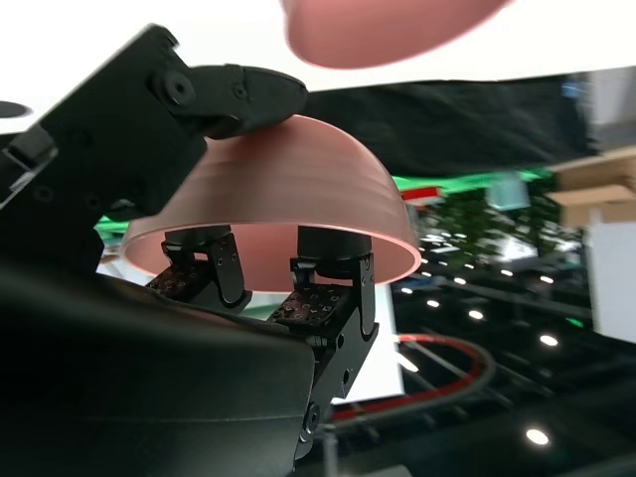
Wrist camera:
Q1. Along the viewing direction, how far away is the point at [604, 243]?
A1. ~212.2 centimetres

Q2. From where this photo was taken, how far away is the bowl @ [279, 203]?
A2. ~11.7 centimetres

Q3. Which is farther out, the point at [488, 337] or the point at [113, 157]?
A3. the point at [488, 337]

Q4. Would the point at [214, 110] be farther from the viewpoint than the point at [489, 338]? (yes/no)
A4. no

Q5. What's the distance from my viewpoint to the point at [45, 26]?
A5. ~26.1 centimetres

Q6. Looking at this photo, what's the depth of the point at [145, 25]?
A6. ~28.1 centimetres

